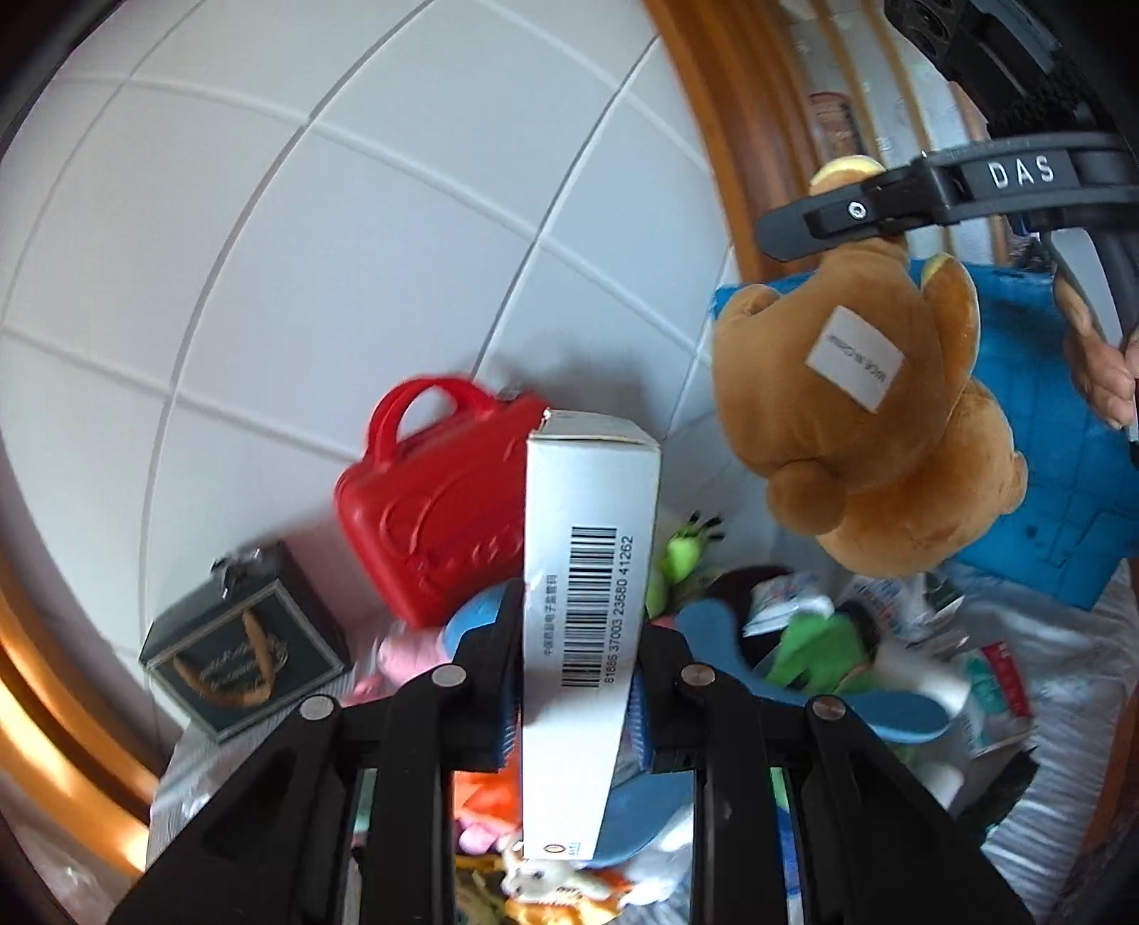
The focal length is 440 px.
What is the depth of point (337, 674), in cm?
49.8
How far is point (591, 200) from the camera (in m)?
0.658
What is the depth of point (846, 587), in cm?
38.0
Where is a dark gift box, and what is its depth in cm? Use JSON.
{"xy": [242, 647], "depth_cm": 41.2}
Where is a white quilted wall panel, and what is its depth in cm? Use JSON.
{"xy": [320, 249], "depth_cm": 46.3}
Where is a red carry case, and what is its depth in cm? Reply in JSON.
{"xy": [434, 512], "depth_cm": 46.4}
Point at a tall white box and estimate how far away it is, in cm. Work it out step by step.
Pixel: (587, 612)
Endpoints: (523, 636), (639, 640)
Size in the image = √((639 − 523)² + (640 − 636)²) = 116 px
Real size ≈ 2.3 cm
Distance from the camera = focal length × real size ÷ size in the image = 440 × 2.3 ÷ 116 = 8.7 cm
